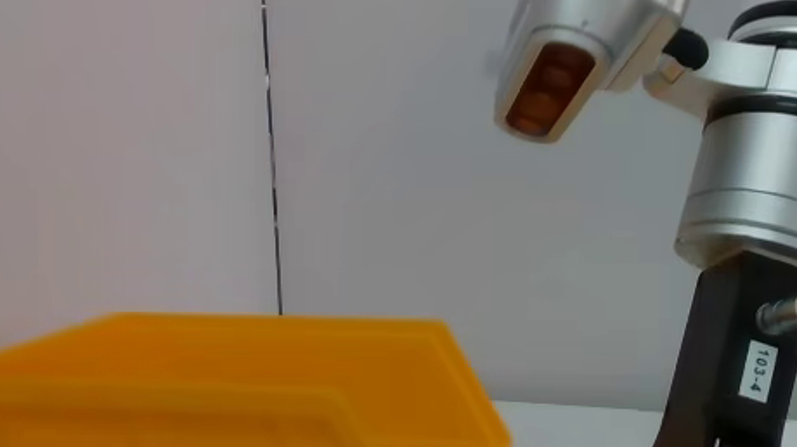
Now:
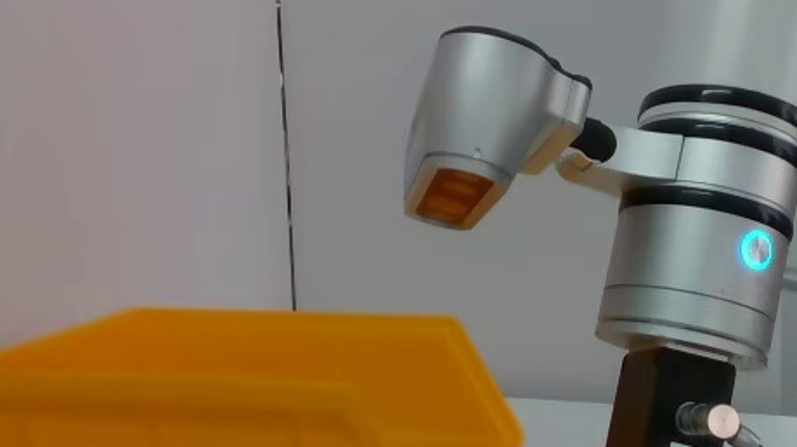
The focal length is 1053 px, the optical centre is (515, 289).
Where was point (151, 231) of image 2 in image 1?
[135, 234]
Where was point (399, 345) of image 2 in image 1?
[385, 349]
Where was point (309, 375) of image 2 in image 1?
[294, 379]
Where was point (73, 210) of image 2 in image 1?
[55, 213]
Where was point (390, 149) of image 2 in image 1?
[377, 152]
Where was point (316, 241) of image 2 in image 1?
[302, 244]
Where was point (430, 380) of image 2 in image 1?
[417, 384]
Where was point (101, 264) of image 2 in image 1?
[83, 268]
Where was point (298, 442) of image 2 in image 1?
out of view
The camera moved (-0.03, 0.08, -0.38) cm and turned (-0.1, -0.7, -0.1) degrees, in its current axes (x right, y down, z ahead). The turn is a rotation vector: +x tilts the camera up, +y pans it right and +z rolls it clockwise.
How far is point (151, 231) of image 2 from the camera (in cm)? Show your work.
In image 1: (135, 234)
Lens distortion: small
Without the rotation = (135, 234) rotated by (0.1, 0.7, 0.1) degrees = (150, 232)
Parallax in x = 150 - 151 = -1 px, too small to triangulate
Estimated depth ≈ 69.4 cm
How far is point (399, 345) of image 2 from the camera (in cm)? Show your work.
In image 1: (385, 349)
Lens distortion: small
Without the rotation = (385, 349) rotated by (0.1, 0.7, 0.1) degrees = (398, 347)
Parallax in y = 347 - 345 = 2 px, too small to triangulate
Estimated depth ≈ 52.4 cm
